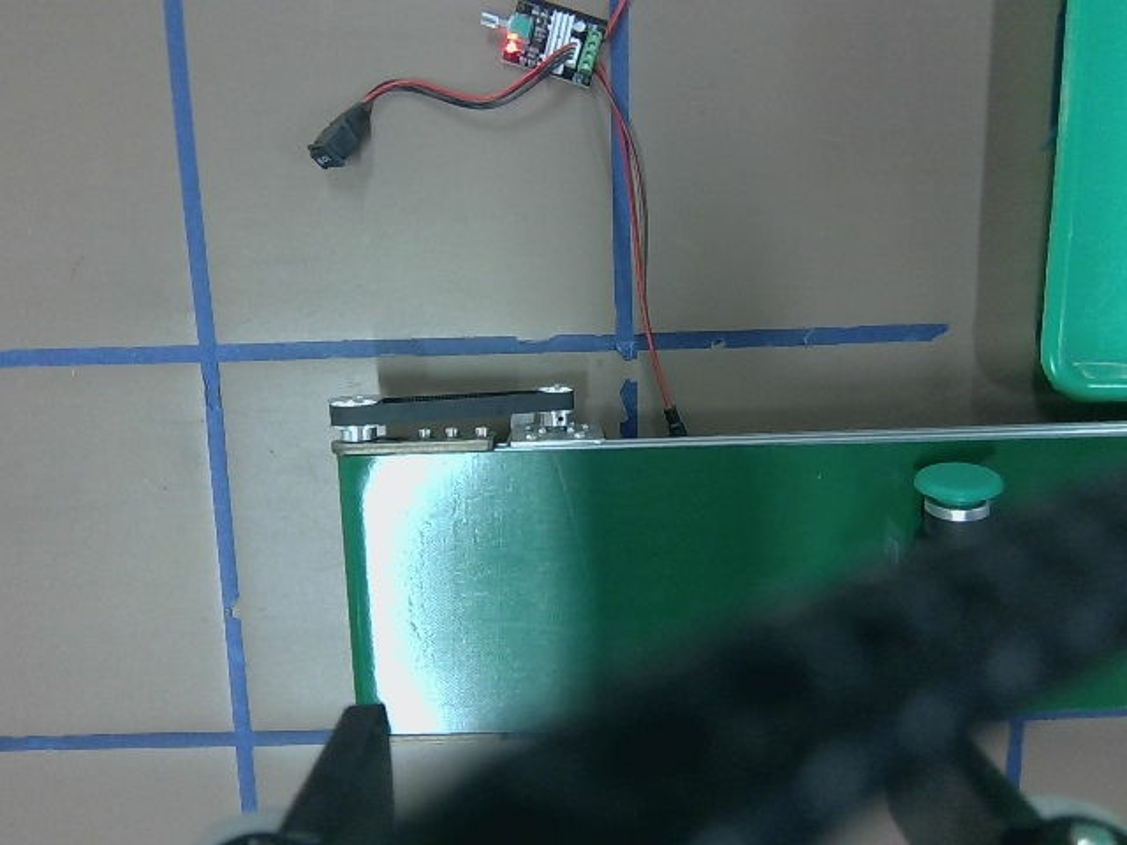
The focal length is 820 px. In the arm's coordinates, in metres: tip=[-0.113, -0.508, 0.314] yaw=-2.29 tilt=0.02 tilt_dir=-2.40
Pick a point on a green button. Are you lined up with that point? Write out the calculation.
Green button: pixel (957, 484)
Going straight down, the gripper lands at: (587, 482)
Gap right in the image ≈ 0.178 m
Gap up in the image ≈ -0.002 m
Image right, in the arm's axes = (cos(yaw), sin(yaw)) = (cos(-2.29), sin(-2.29)) = (-0.659, -0.752)
Image up, in the arm's axes = (-sin(yaw), cos(yaw)) = (0.752, -0.659)
Move = gap right * image right + gap up * image up = 0.178 * (-0.659, -0.752) + (-0.002) * (0.752, -0.659) = (-0.119, -0.133) m
Goal = tip + move = (-0.113, -0.508) + (-0.119, -0.133) = (-0.232, -0.641) m
Length of the move = sqrt((-0.119)^2 + (-0.133)^2) = 0.178 m
Lined up (within 0.02 m)? 0.178 >= 0.02, so no
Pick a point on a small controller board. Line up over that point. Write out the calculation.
Small controller board: pixel (541, 27)
Going straight down, the gripper lands at: (587, 482)
Gap right in the image ≈ -0.017 m
Gap up in the image ≈ 0.239 m
Image right, in the arm's axes = (cos(yaw), sin(yaw)) = (cos(-2.29), sin(-2.29)) = (-0.659, -0.752)
Image up, in the arm's axes = (-sin(yaw), cos(yaw)) = (0.752, -0.659)
Move = gap right * image right + gap up * image up = -0.017 * (-0.659, -0.752) + 0.239 * (0.752, -0.659) = (0.191, -0.145) m
Goal = tip + move = (-0.113, -0.508) + (0.191, -0.145) = (0.078, -0.653) m
Length of the move = sqrt(0.191^2 + (-0.145)^2) = 0.240 m
Lined up already (within 0.02 m)? 0.240 >= 0.02, so no
